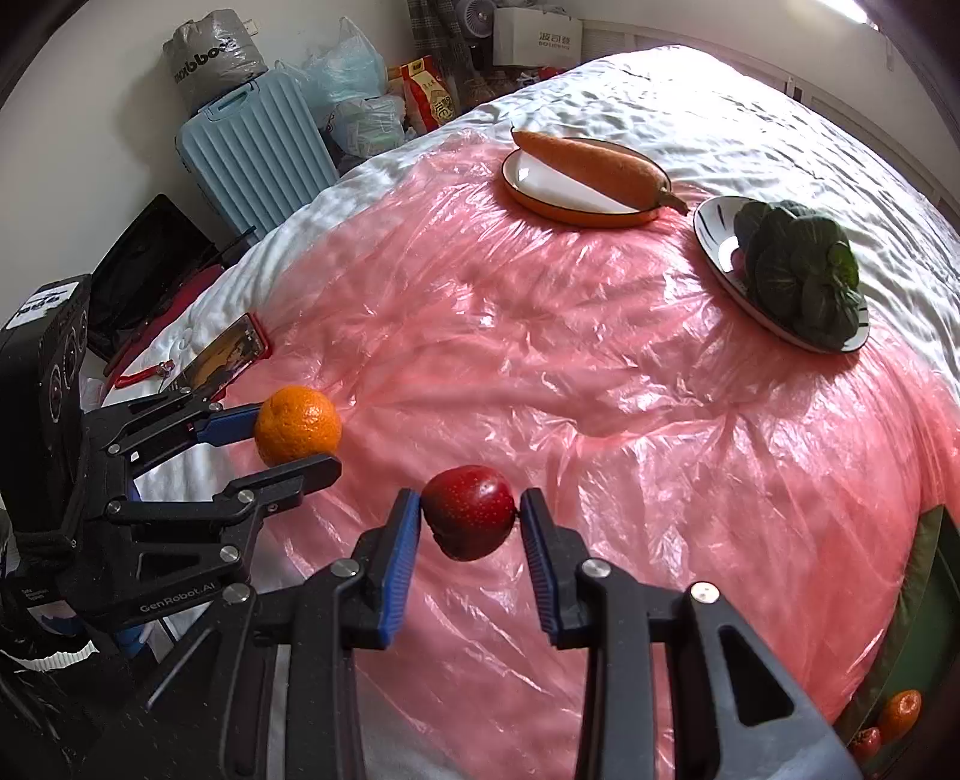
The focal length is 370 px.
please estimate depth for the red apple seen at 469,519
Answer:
I'd say 10.8 cm.
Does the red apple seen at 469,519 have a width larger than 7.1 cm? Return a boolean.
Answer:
False
